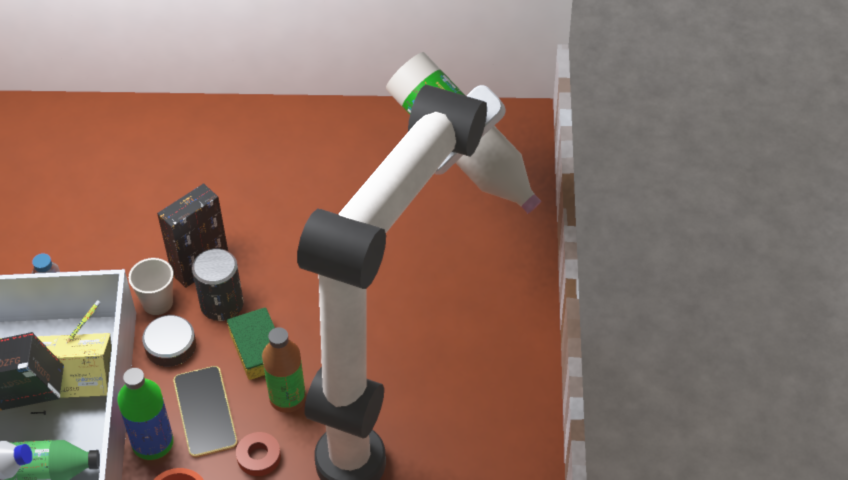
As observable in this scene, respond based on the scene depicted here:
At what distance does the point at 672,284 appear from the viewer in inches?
140.13

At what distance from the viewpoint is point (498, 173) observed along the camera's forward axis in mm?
2404

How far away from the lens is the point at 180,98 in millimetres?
2859

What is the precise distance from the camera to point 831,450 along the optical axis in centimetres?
326.9

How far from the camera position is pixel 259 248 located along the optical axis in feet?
8.615

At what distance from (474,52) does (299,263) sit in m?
0.914

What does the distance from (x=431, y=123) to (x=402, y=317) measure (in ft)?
1.641

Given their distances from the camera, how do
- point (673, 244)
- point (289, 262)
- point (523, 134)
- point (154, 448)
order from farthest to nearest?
1. point (673, 244)
2. point (523, 134)
3. point (289, 262)
4. point (154, 448)

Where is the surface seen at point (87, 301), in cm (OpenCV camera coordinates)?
(-56.0, 10.2, 249.7)

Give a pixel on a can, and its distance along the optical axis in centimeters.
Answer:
[218,284], 244.6 centimeters

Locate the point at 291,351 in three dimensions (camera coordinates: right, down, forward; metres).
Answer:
(-0.205, 0.172, 2.316)

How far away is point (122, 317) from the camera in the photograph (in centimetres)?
241.0

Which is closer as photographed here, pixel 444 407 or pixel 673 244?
pixel 444 407

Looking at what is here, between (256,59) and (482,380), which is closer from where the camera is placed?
(482,380)

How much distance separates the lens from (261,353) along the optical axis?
8.007ft

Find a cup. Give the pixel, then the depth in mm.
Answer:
(153,285), 2555 mm

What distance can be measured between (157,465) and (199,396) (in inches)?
5.31

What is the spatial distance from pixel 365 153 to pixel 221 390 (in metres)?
0.568

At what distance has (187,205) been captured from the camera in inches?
97.30
